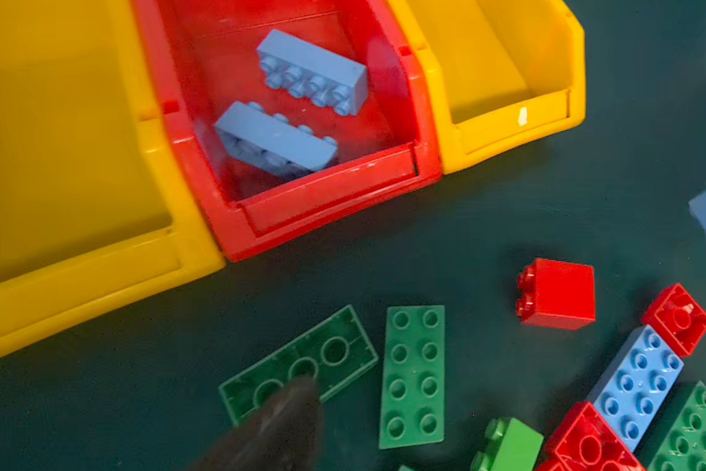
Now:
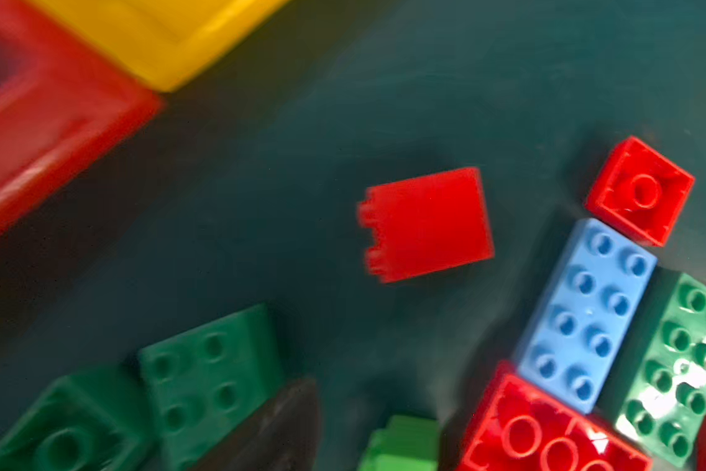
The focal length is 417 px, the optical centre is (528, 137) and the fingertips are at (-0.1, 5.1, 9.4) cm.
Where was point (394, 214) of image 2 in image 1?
[545, 276]
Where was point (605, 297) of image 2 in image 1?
[652, 376]
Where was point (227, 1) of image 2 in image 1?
[491, 143]
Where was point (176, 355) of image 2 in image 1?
[410, 316]
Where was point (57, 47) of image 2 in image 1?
[427, 139]
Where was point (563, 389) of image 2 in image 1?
[619, 427]
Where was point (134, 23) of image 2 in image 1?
[457, 140]
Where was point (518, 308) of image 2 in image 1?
[589, 372]
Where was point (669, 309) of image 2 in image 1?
[689, 401]
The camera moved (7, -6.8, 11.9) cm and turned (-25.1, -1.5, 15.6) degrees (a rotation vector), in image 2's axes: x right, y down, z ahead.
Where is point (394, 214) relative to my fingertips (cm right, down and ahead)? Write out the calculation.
Match in image 1: (545, 276)
Lens distortion: small
Without the rotation = (545, 276) rotated by (25.1, 1.5, -15.6) degrees = (566, 80)
Disparity in x = 566 - 394 = 172 px
Pixels from centre = 566 - 528 = 38 px
Depth = (focal length × move right - pixels from centre × move ahead) / disparity = (417 × 7 - 38 × 11.9) / 172 = (2919 - 452.2) / 172 = 2466.8 / 172 = 14.3 cm
Right of the camera ≈ -4.6 cm
Down from the camera ≈ 2.4 cm
From the fingertips = (right, down, depth) - fingertips = (-4.6, 2.4, 14.3) - (-0.1, 5.1, 9.4) = (-4.5, -2.7, 4.9) cm
Between the fingers? no
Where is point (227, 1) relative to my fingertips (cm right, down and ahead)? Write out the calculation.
Match in image 1: (491, 143)
Lens distortion: small
Without the rotation = (491, 143) rotated by (25.1, 1.5, -15.6) degrees = (476, -39)
Disparity in x = 476 - 227 = 249 px
Pixels from centre = 476 - 528 = -52 px
Depth = (focal length × move right - pixels from centre × move ahead) / disparity = (417 × 7 - (-52) × 11.9) / 249 = (2919 - (-618.8)) / 249 = 3537.8 / 249 = 14.2 cm
Right of the camera ≈ -10.3 cm
Down from the camera ≈ -4.4 cm
From the fingertips = (right, down, depth) - fingertips = (-10.3, -4.4, 14.2) - (-0.1, 5.1, 9.4) = (-10.2, -9.5, 4.8) cm
Between the fingers? no
